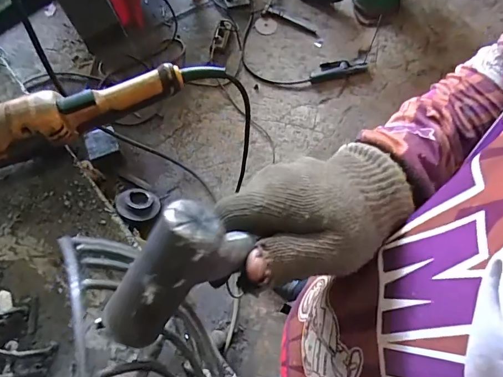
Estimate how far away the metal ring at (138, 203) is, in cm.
128.8
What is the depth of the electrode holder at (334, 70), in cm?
156.2
